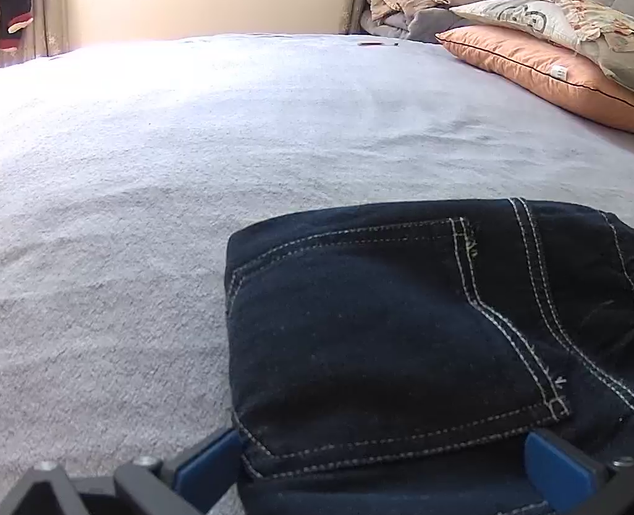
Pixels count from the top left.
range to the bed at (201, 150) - 17 inches
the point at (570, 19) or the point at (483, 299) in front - The point at (483, 299)
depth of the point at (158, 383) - 8 inches
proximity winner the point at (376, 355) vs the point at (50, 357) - The point at (376, 355)
